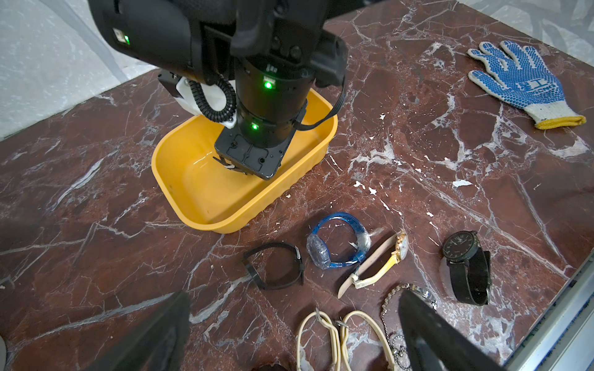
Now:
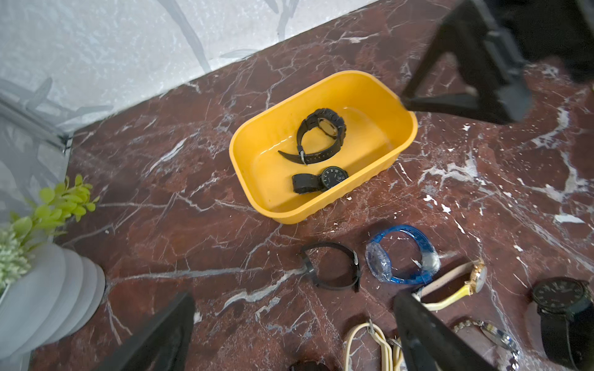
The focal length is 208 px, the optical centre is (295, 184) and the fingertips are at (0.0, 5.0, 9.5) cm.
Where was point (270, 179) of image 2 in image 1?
[207, 189]
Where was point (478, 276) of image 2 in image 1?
[400, 246]
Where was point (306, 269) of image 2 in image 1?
[250, 275]
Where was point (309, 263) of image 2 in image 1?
[252, 269]
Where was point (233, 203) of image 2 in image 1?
[167, 222]
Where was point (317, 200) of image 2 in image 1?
[253, 202]
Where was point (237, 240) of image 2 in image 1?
[175, 261]
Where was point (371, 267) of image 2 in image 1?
[313, 258]
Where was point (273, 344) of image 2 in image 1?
[226, 360]
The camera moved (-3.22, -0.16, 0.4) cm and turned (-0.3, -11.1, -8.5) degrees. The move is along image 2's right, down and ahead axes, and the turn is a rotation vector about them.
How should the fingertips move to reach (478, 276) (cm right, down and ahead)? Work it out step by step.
Same point in image 1: (400, 246)
Lens distortion: small
Corrected for the turn = (400, 246) rotated by (0.3, 11.1, 8.5) degrees = (444, 272)
Parallax in x = 444 − 478 = -34 px
Pixels from centre = 444 − 295 = 149 px
Depth = (focal length × move right − pixels from centre × move ahead) ÷ parallax = (208 × (-3.22) − 149 × 0.4) ÷ (-34) = (-669.76 − 59.6) ÷ (-34) = -729.36 ÷ (-34) = 21.5 cm
Right of the camera ≈ 19.0 cm
Down from the camera ≈ 9.0 cm
Offset = (right, down, depth) − fingertips = (19.0, 9.0, 21.5) − (0.0, 5.0, 9.5) = (19.0, 4.0, 12.0) cm
Between the fingers? no
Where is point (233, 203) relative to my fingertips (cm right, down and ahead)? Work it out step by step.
Same point in image 1: (167, 222)
Lens distortion: small
Corrected for the turn = (167, 222) rotated by (0.3, 11.1, 8.5) degrees = (214, 203)
Parallax in x = 214 − 233 = -19 px
Pixels from centre = 214 − 295 = -81 px
Depth = (focal length × move right − pixels from centre × move ahead) ÷ parallax = (208 × (-3.22) − (-81) × 0.4) ÷ (-19) = (-669.76 − (-32.4)) ÷ (-19) = -637.36 ÷ (-19) = 33.5 cm
Right of the camera ≈ -10.1 cm
Down from the camera ≈ 2.8 cm
Offset = (right, down, depth) − fingertips = (-10.1, 2.8, 33.5) − (0.0, 5.0, 9.5) = (-10.1, -2.2, 24.0) cm
Between the fingers? no
